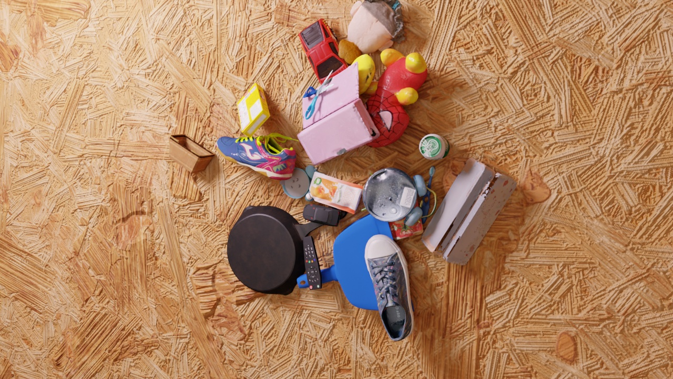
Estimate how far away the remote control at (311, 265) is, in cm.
113.6
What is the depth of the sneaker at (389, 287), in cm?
104.1
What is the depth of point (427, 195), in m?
1.07
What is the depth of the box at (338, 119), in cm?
106.8
